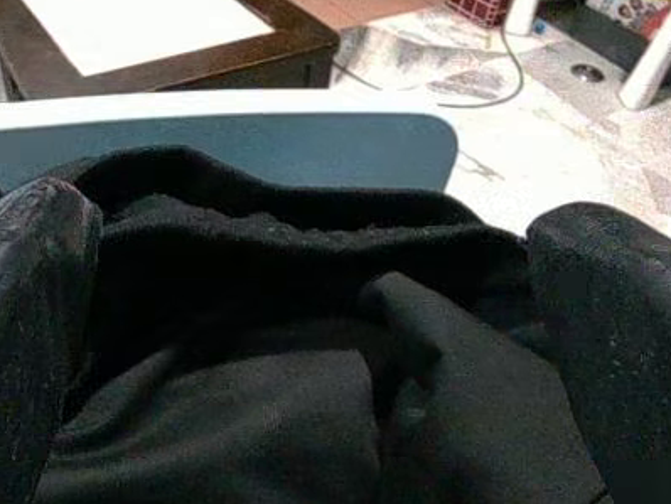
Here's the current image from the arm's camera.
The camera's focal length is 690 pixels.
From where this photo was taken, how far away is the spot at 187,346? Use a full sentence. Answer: Judging by eye, the spot at 187,346 is 191 mm from the camera.
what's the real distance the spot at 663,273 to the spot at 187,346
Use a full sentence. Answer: The distance of the spot at 663,273 from the spot at 187,346 is about 139 mm.
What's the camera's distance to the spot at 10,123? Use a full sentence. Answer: The spot at 10,123 is at a depth of 347 mm.
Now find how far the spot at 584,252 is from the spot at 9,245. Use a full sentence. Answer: Between the spot at 9,245 and the spot at 584,252, the distance is 69 mm.
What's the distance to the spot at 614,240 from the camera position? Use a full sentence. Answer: In camera coordinates, the spot at 614,240 has a depth of 87 mm.
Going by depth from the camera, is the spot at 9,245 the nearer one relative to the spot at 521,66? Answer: yes
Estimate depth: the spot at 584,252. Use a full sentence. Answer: Along the camera's viewing axis, the spot at 584,252 is 90 mm out.
